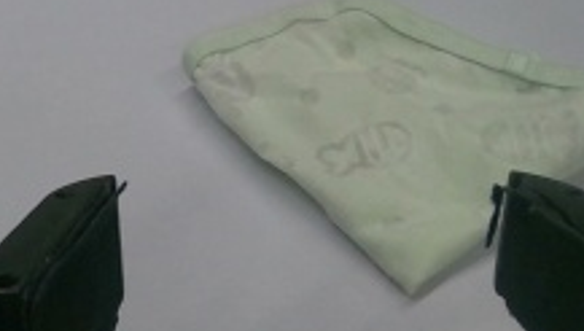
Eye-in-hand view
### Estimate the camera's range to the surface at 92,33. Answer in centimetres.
28.4 cm

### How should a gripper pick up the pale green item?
Pinch an edge or corner gently

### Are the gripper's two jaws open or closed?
The jaws are open, with a wide gap between them.

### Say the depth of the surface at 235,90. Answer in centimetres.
23.2 cm

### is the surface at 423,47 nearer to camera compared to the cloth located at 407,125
no

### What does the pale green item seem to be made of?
It seems to be made of soft, thin fabric.

